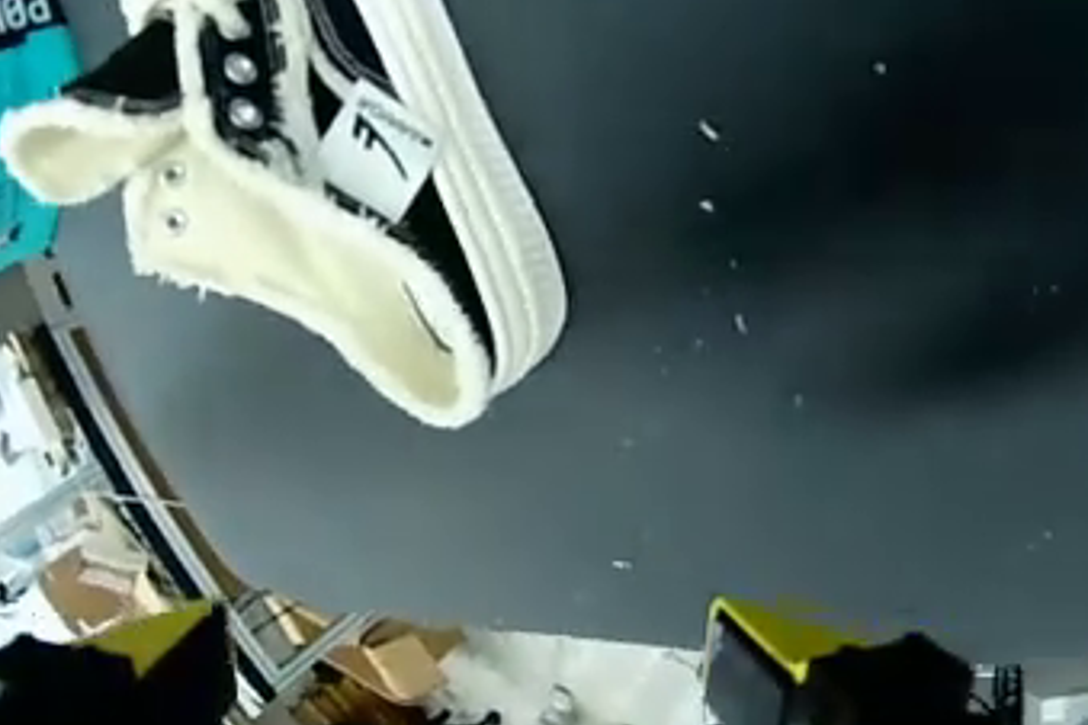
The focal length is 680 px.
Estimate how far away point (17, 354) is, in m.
1.303
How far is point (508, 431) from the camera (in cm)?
29.7
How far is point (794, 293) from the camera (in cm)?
18.1
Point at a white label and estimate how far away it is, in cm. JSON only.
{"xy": [377, 152], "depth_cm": 20.0}
